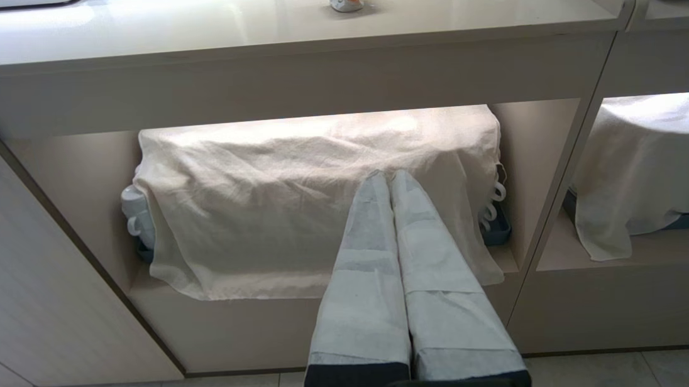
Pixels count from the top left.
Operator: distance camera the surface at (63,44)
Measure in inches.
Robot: Looks like 21.6 in.
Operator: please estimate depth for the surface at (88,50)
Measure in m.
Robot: Maybe 0.526 m.
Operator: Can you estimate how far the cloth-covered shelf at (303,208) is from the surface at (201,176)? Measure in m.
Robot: Somewhere around 0.216 m.
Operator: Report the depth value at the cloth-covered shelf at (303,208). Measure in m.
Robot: Close to 0.813 m.
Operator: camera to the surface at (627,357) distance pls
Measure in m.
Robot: It's about 1.067 m away.
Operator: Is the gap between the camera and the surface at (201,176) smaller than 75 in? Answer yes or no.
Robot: Yes
